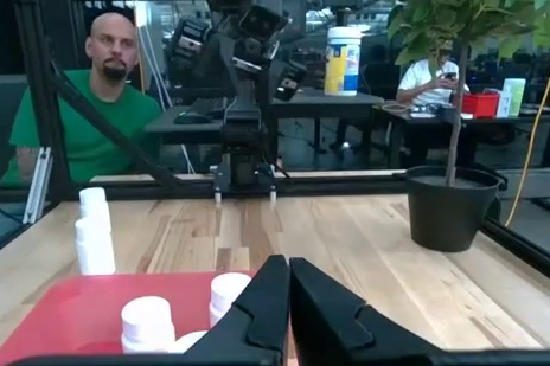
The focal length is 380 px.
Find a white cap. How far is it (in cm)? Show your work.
Position in the image: (229, 284)
Edges: (212, 305), (237, 273)
Span in pixels = √((237 - 212)² + (305 - 273)²) = 41 px
Actual span ≈ 3.6 cm
Depth = focal length × actual span / span in pixels = 380 × 3.6 / 41 = 33.4 cm
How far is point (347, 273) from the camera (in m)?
0.491
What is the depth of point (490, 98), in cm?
266.5
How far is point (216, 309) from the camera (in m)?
0.323
